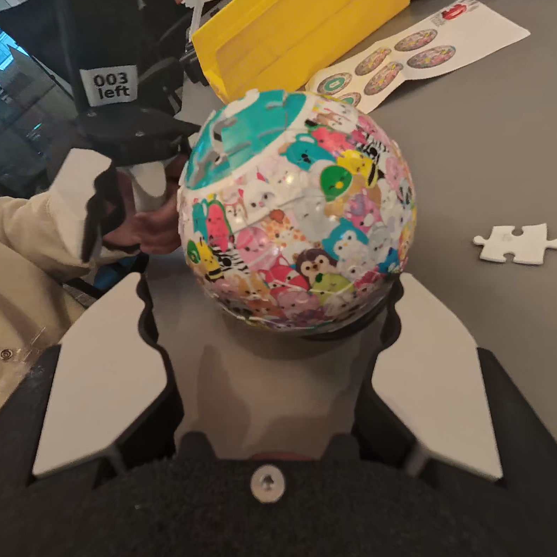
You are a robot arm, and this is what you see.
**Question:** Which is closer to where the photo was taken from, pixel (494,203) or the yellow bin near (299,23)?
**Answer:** Going with pixel (494,203).

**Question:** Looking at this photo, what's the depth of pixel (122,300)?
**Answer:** Pixel (122,300) sits about 9.8 cm away.

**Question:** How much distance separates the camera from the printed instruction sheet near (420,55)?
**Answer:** Around 33.1 cm.

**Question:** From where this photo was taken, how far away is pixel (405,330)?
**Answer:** Roughly 8.9 cm from the viewpoint.

